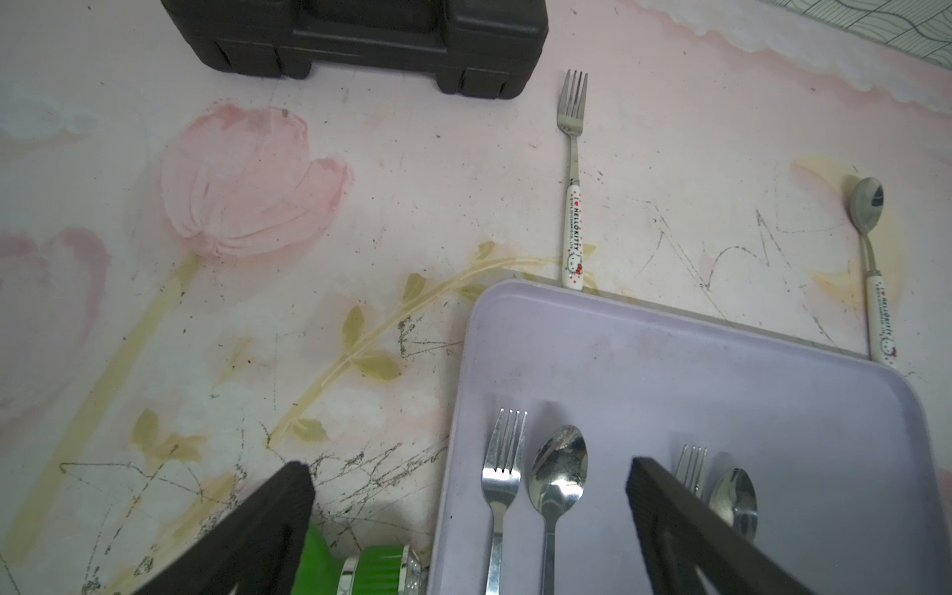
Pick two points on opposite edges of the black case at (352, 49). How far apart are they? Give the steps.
True size ≈ 22.5 cm
Opposite edges: (193, 49), (541, 49)
Size in pixels = 541 - 193 = 348 px
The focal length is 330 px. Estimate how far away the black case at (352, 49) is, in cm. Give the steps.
Depth = focal length · true size / size in pixels = 330 · 22.5 / 348 = 21.3 cm
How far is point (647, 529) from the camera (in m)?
0.09
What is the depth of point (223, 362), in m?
0.19
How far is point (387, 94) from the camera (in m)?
0.26
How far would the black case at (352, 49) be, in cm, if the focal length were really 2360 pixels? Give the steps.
Depth = focal length · true size / size in pixels = 2360 · 22.5 / 348 = 152.6 cm
